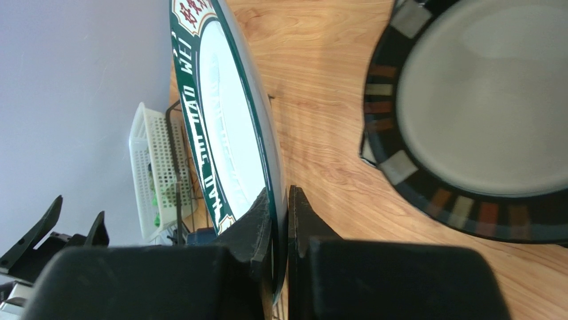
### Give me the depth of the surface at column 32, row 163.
80.1 centimeters

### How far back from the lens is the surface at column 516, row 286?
23.5 centimeters

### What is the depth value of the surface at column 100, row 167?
90.7 centimeters

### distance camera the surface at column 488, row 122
23.6 centimeters

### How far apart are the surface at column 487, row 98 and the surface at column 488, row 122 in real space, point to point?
2.1 centimeters

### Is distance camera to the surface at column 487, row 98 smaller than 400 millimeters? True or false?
True

